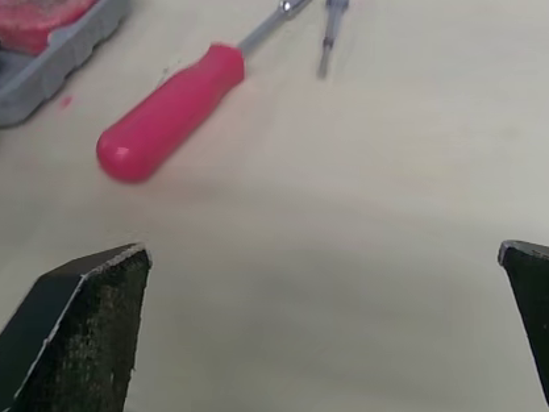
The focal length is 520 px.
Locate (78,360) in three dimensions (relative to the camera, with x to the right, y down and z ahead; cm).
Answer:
(-2.6, 2.0, 6.6)

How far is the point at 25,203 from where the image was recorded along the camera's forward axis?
0.700 ft

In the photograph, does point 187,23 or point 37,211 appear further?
point 187,23

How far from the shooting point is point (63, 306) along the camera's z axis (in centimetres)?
6.4

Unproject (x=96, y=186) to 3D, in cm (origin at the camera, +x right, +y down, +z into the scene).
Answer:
(-7.6, -0.8, 21.8)

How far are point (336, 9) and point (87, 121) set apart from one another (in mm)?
154

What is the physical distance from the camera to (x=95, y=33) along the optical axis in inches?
10.66

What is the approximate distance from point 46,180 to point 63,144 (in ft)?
0.08

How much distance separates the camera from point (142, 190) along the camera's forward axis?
0.709 ft

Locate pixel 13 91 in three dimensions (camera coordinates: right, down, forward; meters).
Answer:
(-0.116, -0.051, 0.228)

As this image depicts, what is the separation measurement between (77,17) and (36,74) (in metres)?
0.05

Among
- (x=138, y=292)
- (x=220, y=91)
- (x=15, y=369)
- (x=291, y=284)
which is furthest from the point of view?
(x=220, y=91)

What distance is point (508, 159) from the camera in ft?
0.73

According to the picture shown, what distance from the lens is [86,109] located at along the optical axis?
0.25 metres

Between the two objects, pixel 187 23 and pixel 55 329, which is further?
pixel 187 23

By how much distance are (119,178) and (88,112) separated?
0.06m

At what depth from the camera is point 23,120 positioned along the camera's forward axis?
0.24 meters

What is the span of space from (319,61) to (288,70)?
1.7 cm

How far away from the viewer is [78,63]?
0.861 feet

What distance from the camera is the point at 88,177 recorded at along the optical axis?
0.22 m

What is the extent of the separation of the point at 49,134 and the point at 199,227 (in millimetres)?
94

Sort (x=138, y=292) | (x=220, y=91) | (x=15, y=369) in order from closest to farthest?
(x=15, y=369), (x=138, y=292), (x=220, y=91)

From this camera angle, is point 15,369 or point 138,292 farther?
point 138,292
